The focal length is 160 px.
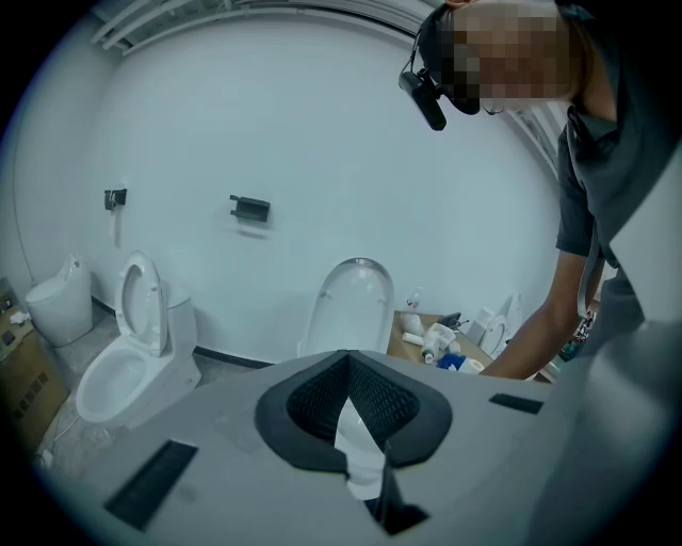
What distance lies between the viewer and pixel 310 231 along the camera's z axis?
77.0 cm

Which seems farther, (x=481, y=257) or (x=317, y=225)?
(x=481, y=257)

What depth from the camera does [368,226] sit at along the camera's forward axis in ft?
2.635

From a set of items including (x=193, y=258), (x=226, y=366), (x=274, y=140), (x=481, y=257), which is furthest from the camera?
(x=481, y=257)

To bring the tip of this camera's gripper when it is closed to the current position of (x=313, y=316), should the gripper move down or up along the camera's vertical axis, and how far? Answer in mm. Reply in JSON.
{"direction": "down", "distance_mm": 118}

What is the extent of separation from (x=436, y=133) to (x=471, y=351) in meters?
1.264

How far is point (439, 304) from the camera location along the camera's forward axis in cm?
102.4

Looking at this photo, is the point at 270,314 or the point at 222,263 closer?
the point at 222,263

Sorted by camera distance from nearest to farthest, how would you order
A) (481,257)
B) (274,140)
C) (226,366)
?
(274,140) < (226,366) < (481,257)

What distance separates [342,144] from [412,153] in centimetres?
38.8

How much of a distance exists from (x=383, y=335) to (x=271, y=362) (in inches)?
31.29

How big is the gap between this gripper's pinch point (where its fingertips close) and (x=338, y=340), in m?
0.595

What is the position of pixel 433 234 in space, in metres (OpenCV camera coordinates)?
(0.534, -0.226, 0.870)

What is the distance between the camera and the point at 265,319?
86.5cm

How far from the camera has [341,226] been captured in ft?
2.571

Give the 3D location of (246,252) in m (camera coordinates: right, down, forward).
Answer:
(-0.493, -0.102, 0.747)

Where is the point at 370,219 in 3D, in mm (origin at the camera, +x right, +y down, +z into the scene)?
(139, -271, 794)

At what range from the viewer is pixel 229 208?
669 mm

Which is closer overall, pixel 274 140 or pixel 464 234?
pixel 274 140

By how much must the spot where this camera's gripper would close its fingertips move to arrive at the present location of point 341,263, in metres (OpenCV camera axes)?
(-0.014, -0.084, 0.497)

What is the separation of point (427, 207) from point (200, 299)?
4.696 feet

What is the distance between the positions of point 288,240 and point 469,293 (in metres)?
1.327

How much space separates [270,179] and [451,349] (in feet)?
3.896

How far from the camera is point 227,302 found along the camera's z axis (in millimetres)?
801

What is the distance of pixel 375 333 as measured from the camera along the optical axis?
69.8 centimetres

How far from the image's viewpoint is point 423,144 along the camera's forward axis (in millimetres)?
711

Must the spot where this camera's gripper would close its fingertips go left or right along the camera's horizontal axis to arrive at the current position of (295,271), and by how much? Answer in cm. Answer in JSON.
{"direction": "left", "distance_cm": 25.4}
